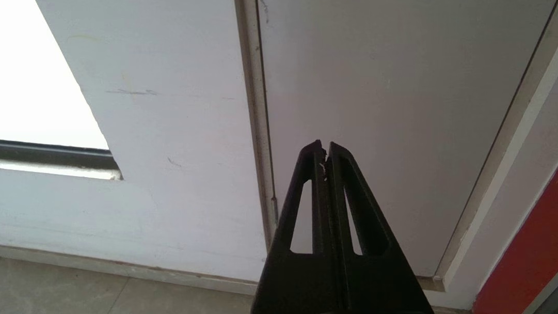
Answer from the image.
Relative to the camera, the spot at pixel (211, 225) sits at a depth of 1.05 meters.
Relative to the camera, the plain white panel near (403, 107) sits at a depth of 0.70 meters.
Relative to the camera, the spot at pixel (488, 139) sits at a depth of 0.71 meters.
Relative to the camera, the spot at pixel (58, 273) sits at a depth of 1.40 meters.
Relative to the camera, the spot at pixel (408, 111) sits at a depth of 0.71 meters.
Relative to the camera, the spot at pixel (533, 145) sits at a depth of 0.66 meters.
